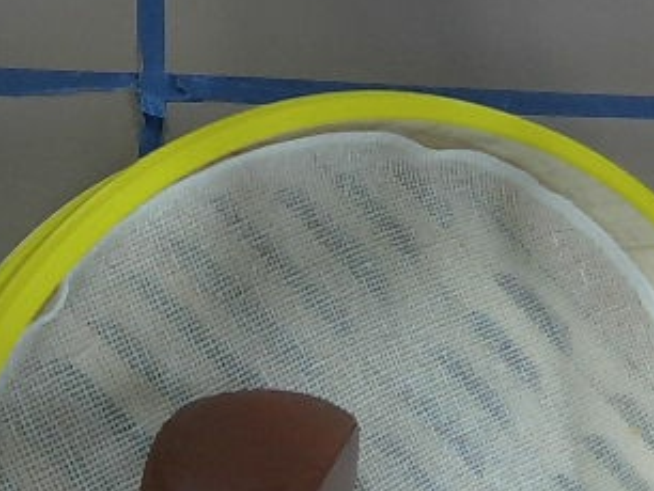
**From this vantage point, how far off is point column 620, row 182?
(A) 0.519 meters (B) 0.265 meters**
B

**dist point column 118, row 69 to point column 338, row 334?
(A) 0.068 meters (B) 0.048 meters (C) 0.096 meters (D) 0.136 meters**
D

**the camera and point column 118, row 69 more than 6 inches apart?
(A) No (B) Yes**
B

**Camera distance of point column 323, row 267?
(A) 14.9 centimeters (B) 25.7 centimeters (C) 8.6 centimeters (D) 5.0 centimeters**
B

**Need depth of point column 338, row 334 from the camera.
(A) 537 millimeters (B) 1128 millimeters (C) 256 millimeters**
C

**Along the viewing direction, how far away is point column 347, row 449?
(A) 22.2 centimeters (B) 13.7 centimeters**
A

